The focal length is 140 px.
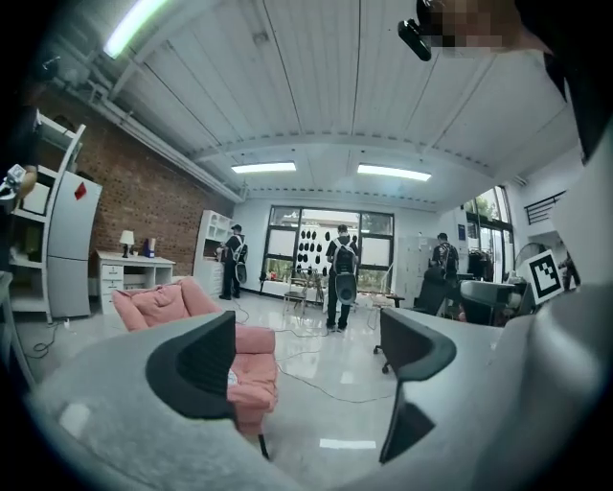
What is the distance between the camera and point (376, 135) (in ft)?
5.783

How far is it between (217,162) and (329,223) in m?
3.224

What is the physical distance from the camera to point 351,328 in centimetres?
224.6

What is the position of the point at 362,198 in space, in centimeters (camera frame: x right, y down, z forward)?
(140.5, -112.9, 369.4)

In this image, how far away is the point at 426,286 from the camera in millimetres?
1499

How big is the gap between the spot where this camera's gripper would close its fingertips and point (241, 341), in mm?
1016

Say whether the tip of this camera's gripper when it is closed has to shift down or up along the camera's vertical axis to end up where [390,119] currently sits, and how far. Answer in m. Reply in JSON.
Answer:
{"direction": "up", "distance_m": 1.630}

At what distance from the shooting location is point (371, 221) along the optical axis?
390.7 cm

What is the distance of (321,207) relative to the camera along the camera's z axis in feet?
13.553

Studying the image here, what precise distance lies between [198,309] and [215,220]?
10.069ft

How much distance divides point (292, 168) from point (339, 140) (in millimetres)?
882

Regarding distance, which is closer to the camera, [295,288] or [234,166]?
[234,166]

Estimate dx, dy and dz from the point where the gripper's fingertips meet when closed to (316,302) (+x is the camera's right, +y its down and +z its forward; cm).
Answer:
(15.1, 151.1, 334.1)

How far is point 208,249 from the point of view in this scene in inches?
123.95

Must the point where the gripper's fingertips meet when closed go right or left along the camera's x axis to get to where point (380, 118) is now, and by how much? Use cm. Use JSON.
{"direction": "right", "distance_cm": 91.3}

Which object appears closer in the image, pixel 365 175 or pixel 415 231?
pixel 365 175

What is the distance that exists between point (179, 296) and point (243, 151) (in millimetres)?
2437

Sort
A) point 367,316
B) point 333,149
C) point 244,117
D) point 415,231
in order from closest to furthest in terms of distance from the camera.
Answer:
point 244,117 < point 333,149 < point 367,316 < point 415,231

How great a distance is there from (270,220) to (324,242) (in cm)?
177.8

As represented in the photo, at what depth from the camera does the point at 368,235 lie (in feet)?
12.698

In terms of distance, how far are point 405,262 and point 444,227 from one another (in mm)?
1953

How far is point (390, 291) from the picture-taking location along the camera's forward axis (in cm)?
340.8

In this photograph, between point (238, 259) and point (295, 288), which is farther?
point (295, 288)

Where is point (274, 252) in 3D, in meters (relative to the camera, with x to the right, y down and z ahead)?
(-1.062, 0.376, 4.222)

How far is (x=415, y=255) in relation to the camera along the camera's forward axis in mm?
2908

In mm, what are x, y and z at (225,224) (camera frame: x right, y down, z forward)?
(-2301, -412, 3612)

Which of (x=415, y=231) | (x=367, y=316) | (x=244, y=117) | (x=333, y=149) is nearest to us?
(x=244, y=117)
